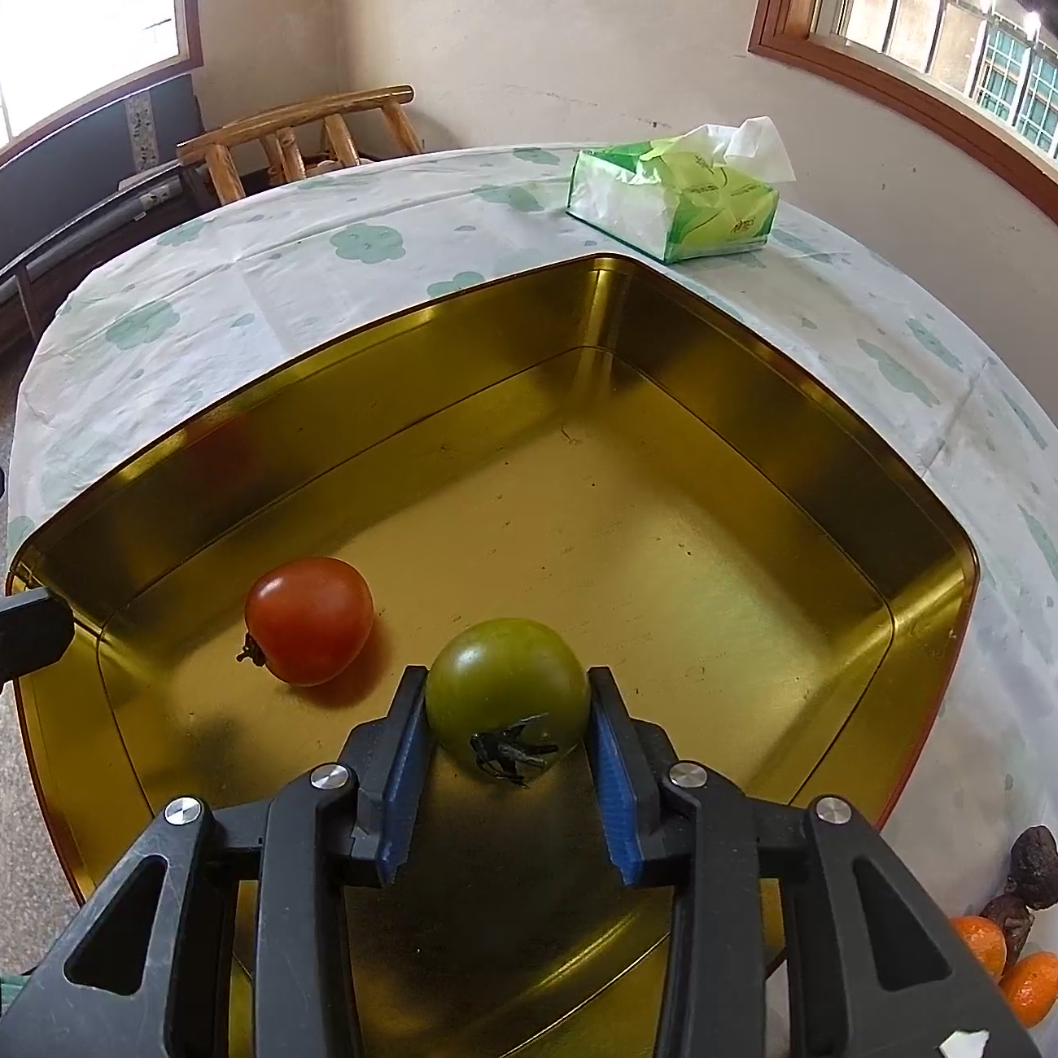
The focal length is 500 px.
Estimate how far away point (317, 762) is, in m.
0.116
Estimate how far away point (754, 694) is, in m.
0.132
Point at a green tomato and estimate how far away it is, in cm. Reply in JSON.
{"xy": [507, 692], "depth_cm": 9.7}
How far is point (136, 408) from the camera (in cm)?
18.0
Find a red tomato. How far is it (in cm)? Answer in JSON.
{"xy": [308, 615], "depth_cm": 11.0}
